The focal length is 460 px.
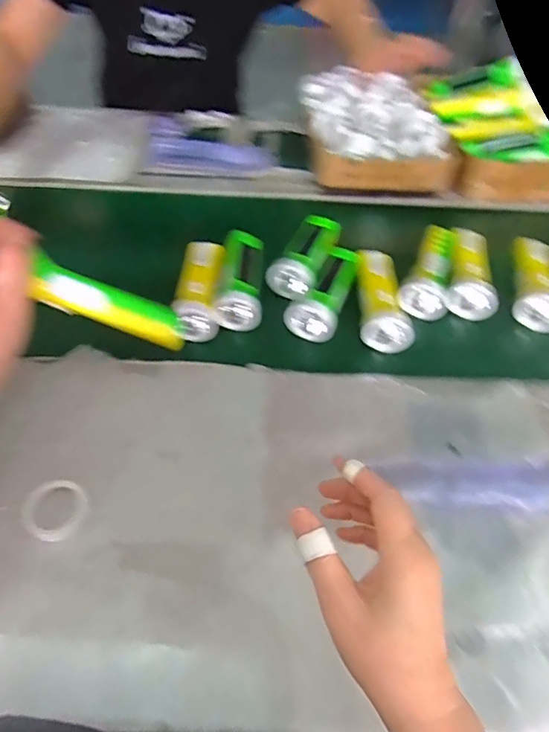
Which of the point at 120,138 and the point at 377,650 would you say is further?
the point at 120,138

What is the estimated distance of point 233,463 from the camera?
470 millimetres

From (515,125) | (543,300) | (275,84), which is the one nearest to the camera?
(543,300)

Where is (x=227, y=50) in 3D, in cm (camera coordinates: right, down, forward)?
(-7.9, -52.7, 76.7)

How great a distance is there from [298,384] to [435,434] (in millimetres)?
154

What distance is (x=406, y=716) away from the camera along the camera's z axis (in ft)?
0.78

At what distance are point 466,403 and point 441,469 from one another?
9.3 centimetres

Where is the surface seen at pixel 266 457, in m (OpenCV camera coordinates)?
(-0.008, 0.094, 0.470)

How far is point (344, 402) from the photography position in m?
0.49

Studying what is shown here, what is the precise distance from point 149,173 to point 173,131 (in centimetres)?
12.7

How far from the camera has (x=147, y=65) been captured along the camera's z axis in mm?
795

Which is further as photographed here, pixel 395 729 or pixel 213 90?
pixel 213 90

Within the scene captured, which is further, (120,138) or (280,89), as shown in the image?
(280,89)

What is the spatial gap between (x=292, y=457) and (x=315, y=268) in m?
0.27

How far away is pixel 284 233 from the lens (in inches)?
26.95

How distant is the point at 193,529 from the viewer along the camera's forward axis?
0.43m

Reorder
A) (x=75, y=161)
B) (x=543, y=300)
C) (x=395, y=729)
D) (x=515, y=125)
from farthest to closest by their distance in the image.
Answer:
(x=75, y=161) > (x=515, y=125) > (x=543, y=300) > (x=395, y=729)

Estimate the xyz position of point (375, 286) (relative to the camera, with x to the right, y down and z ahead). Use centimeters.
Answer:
(13.0, -10.3, 59.2)

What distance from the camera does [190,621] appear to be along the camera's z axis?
1.222ft

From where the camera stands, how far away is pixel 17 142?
787 millimetres

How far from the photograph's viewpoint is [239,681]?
13.77 inches

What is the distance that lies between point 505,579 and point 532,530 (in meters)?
0.06

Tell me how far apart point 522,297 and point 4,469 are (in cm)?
61.2
